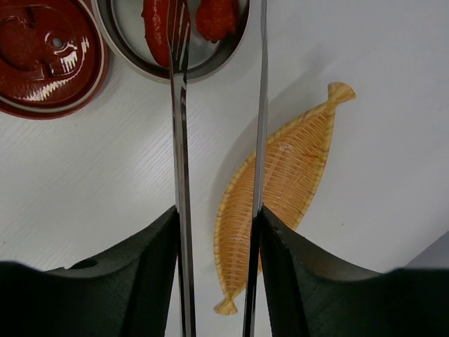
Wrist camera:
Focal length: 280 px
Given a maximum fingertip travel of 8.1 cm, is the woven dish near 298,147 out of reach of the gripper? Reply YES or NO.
YES
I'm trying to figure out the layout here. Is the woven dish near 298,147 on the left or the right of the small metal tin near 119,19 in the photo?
right
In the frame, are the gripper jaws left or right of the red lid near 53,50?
right
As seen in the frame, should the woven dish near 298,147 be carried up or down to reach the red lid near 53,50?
up
